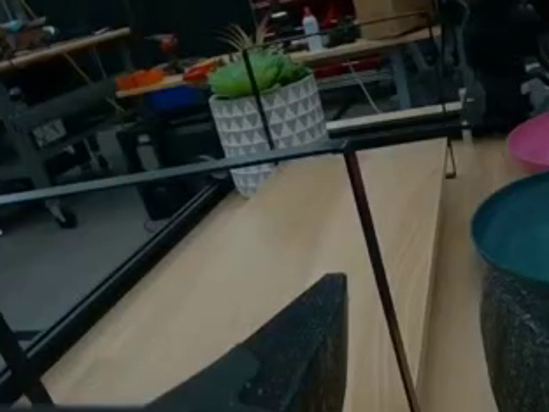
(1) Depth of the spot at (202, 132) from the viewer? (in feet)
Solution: 10.3 feet
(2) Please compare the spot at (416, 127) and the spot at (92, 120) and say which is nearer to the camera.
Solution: The spot at (416, 127)
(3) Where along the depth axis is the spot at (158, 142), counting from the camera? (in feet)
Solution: 10.8 feet
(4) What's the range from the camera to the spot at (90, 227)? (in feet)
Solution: 12.3 feet
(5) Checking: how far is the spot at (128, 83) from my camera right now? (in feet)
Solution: 11.4 feet
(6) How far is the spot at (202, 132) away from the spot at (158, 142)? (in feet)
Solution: 1.0 feet
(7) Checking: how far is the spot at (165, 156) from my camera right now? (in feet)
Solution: 10.9 feet
